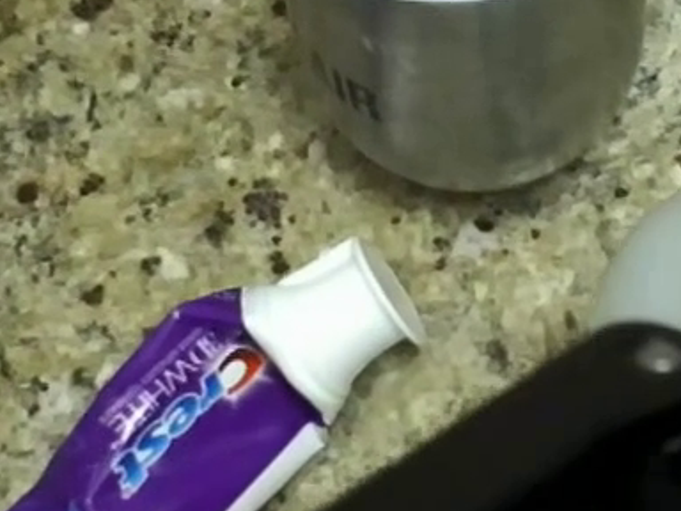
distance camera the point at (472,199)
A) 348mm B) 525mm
A) 348mm
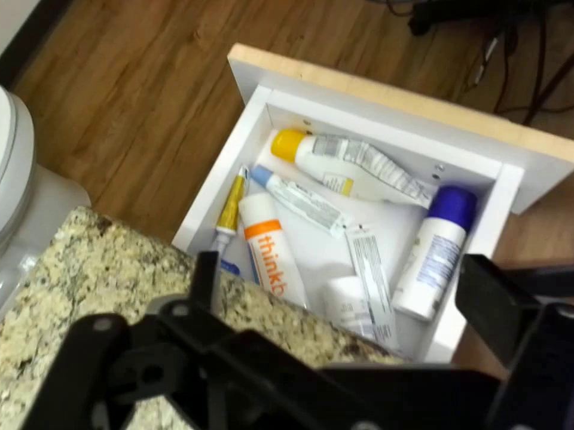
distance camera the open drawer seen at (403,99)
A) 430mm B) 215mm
A) 430mm
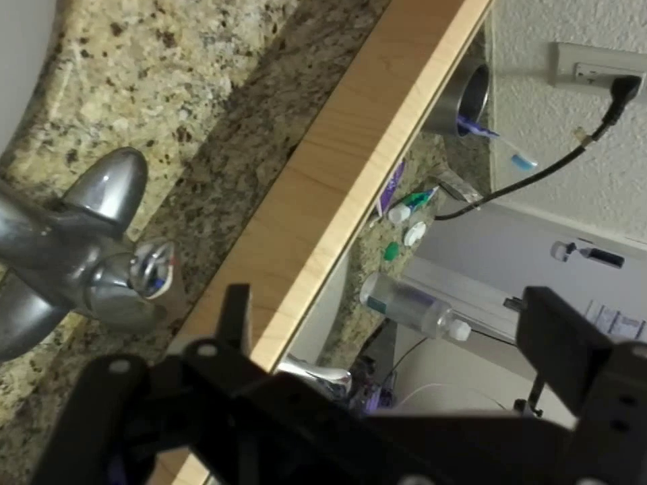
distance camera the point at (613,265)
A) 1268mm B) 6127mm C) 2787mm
C) 2787mm
